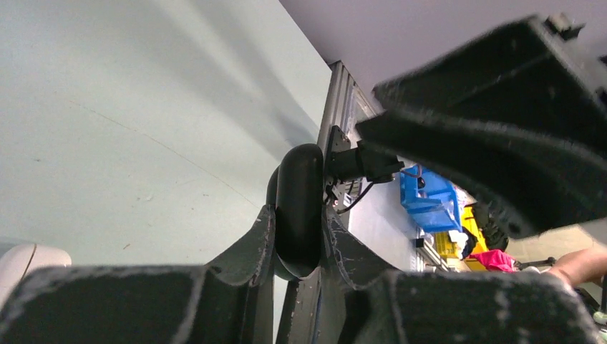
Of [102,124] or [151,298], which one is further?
[102,124]

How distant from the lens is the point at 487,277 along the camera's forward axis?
0.111 feet

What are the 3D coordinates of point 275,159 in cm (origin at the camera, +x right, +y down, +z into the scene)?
(-5.1, -2.2, 51.7)

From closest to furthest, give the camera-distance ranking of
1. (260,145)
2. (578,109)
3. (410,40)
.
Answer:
(578,109)
(260,145)
(410,40)

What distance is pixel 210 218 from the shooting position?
390 millimetres

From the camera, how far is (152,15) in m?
0.386

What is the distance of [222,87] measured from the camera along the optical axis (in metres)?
0.455

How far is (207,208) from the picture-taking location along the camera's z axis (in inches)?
15.36

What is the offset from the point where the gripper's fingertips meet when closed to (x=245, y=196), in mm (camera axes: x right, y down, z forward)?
(-86, 16, 295)

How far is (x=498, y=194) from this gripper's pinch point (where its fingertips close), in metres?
0.115

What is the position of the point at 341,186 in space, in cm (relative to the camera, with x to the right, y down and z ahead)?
(7.5, 3.0, 64.6)

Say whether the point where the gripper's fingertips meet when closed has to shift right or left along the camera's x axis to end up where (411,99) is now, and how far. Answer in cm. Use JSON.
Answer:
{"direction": "right", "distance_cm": 5.2}

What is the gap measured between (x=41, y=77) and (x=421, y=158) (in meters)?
0.335

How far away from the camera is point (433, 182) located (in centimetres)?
98.8

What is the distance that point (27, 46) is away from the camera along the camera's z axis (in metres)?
0.276

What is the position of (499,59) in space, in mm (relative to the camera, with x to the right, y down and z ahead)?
(98, -57, 154)

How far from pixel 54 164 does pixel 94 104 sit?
7.3 cm

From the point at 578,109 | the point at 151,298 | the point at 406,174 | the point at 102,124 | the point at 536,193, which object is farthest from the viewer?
the point at 406,174

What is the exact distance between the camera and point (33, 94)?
0.893ft

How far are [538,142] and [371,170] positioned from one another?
1.427ft

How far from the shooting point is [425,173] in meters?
0.974

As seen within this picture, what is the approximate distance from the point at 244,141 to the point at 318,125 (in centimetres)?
22.6

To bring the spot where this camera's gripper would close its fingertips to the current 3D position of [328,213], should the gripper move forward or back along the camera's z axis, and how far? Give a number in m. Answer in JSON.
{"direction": "back", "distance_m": 0.021}

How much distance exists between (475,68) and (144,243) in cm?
32.9

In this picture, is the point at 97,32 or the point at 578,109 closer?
the point at 578,109

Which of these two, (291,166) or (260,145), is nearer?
(291,166)

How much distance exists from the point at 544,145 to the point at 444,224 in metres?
0.881
